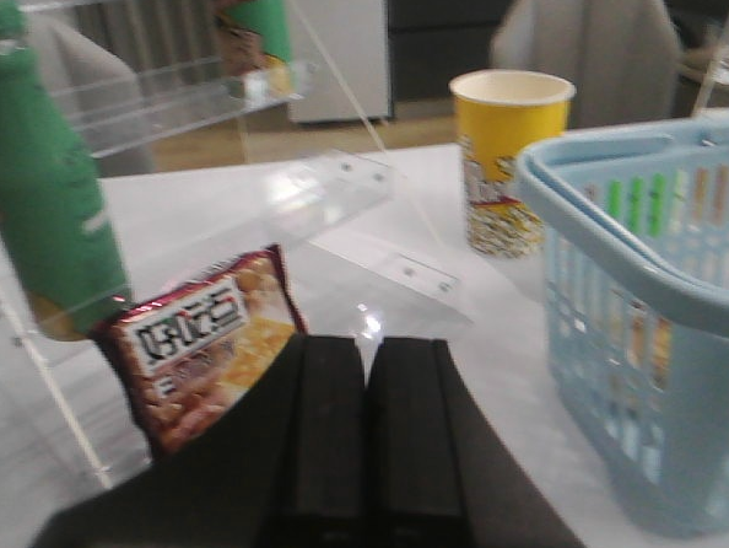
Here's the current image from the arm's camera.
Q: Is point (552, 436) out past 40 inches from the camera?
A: no
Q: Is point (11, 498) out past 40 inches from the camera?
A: no
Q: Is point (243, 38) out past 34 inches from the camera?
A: no
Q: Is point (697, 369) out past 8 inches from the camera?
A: yes
